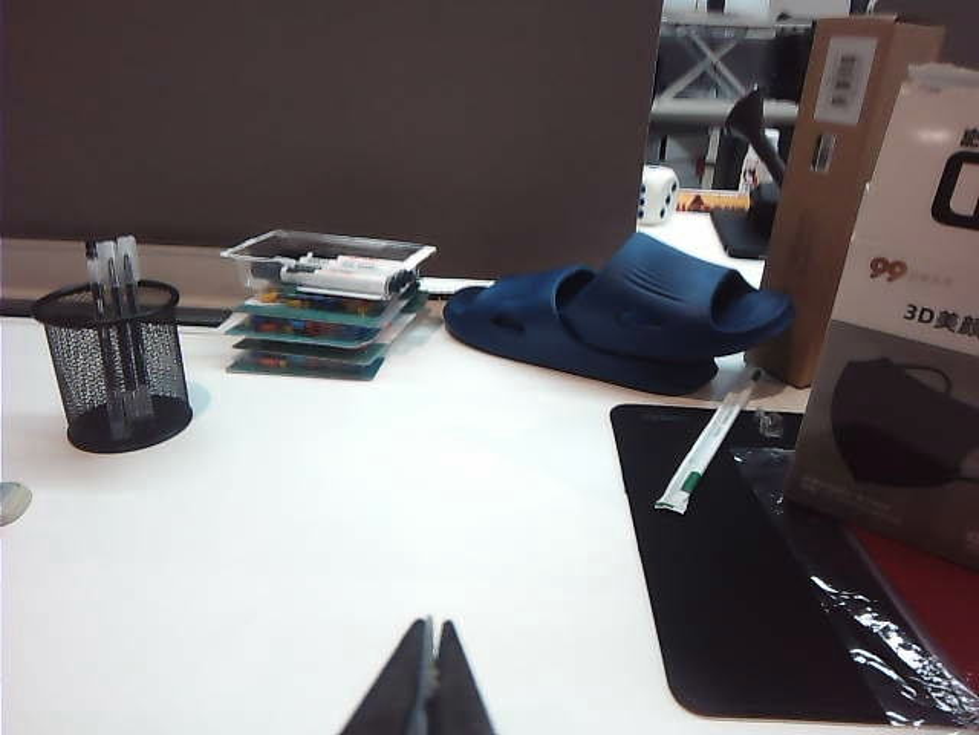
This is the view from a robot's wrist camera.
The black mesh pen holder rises 9.6 cm from the tabletop.
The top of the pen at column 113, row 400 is 12.1 cm above the tabletop.
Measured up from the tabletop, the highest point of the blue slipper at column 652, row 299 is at 10.7 cm.
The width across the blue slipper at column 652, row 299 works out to 9.7 cm.
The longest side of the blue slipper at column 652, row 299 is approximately 14.0 cm.
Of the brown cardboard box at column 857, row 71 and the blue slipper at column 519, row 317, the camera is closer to the brown cardboard box.
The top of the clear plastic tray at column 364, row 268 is 8.4 cm above the tabletop.
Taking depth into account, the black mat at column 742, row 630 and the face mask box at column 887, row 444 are 13.7 cm apart.
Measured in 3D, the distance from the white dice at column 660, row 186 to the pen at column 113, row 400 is 91.8 cm.
